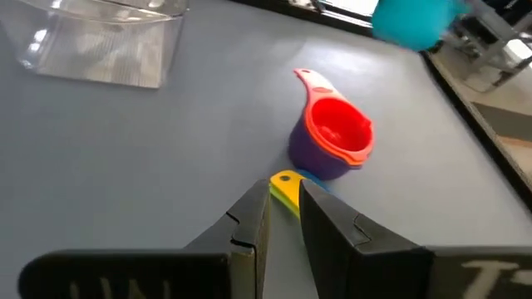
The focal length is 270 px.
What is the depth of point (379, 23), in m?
0.24
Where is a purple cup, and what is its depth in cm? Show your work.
Location: (311, 159)
Opposite edges: (291, 134), (339, 176)
Span in pixels = sqrt((339 - 291)^2 + (176 - 134)^2) = 64 px
Actual span ≈ 6.7 cm
Depth = focal length * actual span / span in pixels = 270 * 6.7 / 64 = 28.3 cm
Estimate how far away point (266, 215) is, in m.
0.08
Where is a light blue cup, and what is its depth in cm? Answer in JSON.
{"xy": [411, 22], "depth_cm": 22.3}
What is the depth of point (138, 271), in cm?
3.5
